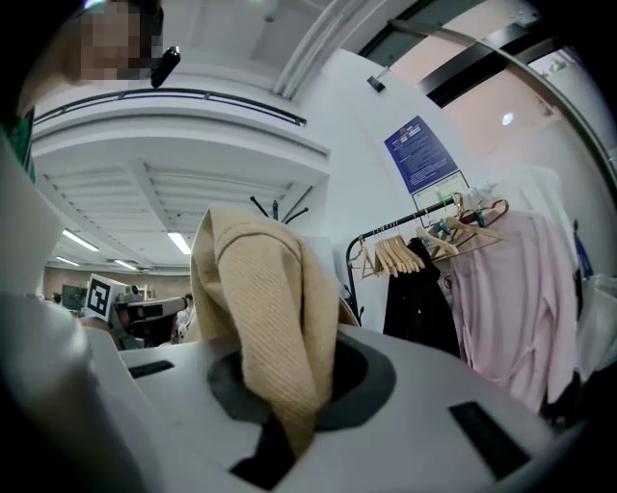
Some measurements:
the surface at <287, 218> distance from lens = 221.0 centimetres
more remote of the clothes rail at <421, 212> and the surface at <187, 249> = The surface at <187, 249>
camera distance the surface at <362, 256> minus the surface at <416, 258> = 29.0 centimetres
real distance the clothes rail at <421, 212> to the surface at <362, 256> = 34.2 centimetres
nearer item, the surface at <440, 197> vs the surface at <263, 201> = The surface at <440, 197>
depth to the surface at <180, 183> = 135.2 centimetres
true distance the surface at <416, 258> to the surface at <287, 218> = 198.1 centimetres
